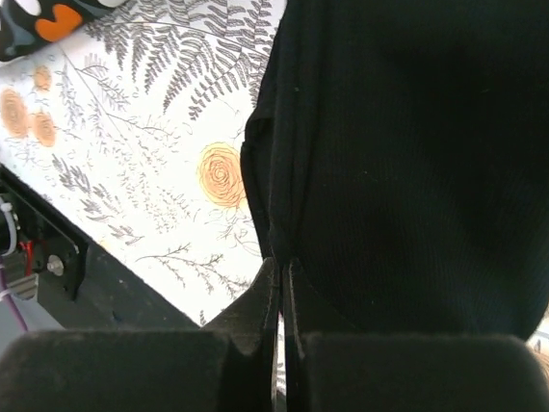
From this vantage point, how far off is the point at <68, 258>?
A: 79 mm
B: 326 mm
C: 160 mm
B
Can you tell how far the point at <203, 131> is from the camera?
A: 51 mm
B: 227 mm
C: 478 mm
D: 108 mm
B
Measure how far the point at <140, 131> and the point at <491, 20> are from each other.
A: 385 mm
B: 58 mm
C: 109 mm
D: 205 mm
D
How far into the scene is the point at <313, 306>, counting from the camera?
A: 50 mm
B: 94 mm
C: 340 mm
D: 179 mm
B
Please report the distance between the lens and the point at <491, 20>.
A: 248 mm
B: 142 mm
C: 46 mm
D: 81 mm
B
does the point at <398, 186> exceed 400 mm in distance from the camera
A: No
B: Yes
A
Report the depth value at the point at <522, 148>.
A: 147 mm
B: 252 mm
A
